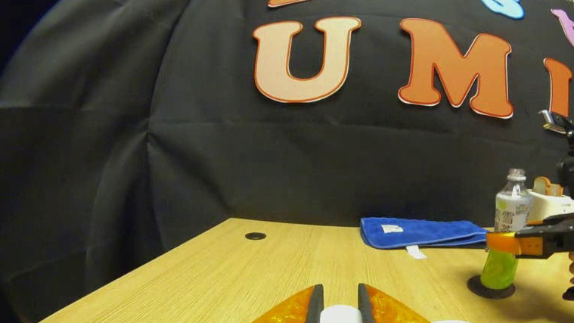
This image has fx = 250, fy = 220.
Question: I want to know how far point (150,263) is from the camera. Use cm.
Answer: 38.0 cm

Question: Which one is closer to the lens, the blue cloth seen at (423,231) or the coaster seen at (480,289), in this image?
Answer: The coaster

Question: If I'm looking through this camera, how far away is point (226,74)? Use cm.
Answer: 71.7 cm

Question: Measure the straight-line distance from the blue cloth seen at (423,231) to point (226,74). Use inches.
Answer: 30.9 in

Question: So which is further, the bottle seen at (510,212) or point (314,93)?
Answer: Point (314,93)

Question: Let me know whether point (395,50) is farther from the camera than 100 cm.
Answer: No

